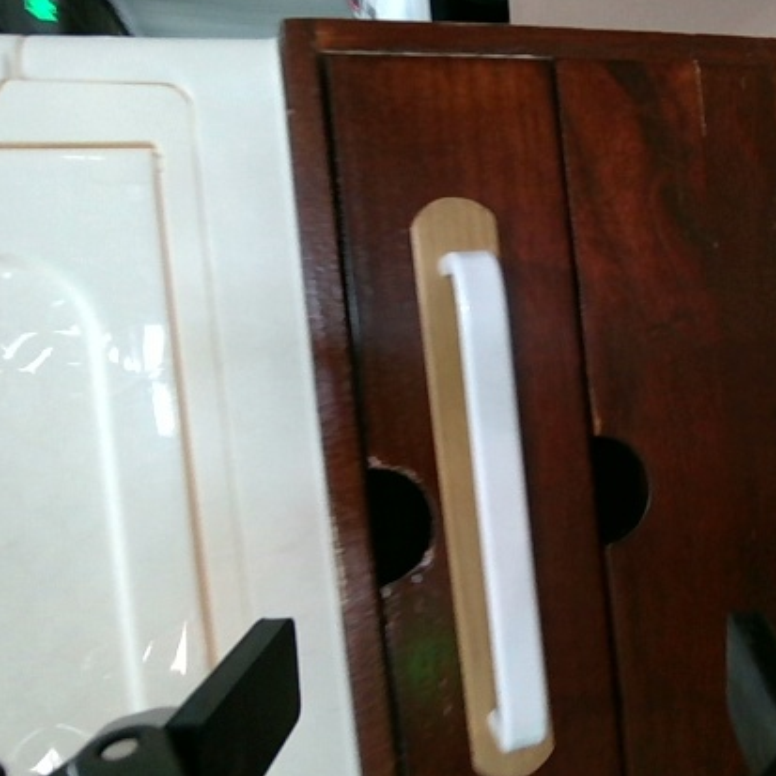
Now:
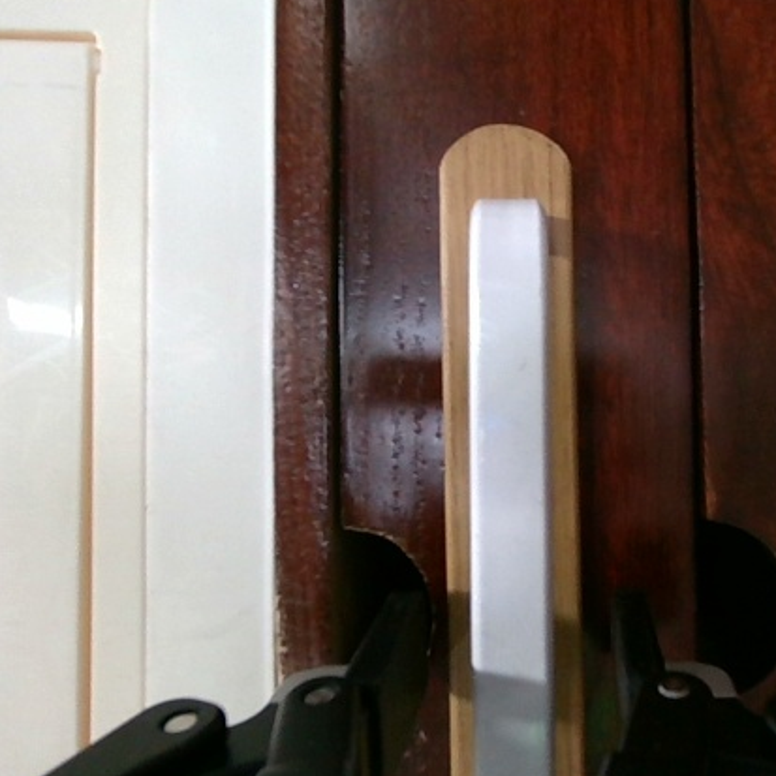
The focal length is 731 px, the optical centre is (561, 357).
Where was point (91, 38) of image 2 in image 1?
[152, 146]
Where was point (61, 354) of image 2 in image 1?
[157, 371]
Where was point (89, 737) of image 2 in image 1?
[208, 627]
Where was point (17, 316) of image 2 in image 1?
[120, 347]
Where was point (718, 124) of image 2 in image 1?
[584, 190]
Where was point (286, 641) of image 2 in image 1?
[342, 545]
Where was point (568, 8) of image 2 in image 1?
[485, 118]
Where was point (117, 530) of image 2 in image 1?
[211, 488]
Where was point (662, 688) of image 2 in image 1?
on the gripper
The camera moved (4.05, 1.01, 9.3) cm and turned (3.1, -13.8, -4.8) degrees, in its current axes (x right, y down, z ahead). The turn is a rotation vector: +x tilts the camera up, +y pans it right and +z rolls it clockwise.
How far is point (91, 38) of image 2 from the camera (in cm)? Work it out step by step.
Same point in image 1: (152, 146)
Lens distortion: small
Corrected for the turn = (152, 146) rotated by (-3.1, 13.8, 4.8) degrees = (378, 183)
Disparity in x = 378 − 91 = 287 px
Pixels from centre = 378 − 561 = -183 px
Depth = (focal length × move right − pixels from centre × move ahead) / disparity = (731 × 4.05 − (-183) × 9.3) / 287 = (2960.55 − (-1701.9)) / 287 = 4662.45 / 287 = 16.2 cm
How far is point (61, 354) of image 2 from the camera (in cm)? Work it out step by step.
Same point in image 1: (157, 371)
Lens distortion: small
Corrected for the turn = (157, 371) rotated by (-3.1, 13.8, 4.8) degrees = (362, 384)
Disparity in x = 362 − 61 = 301 px
Pixels from centre = 362 − 561 = -199 px
Depth = (focal length × move right − pixels from centre × move ahead) / disparity = (731 × 4.05 − (-199) × 9.3) / 301 = (2960.55 − (-1850.7)) / 301 = 4811.25 / 301 = 16.0 cm
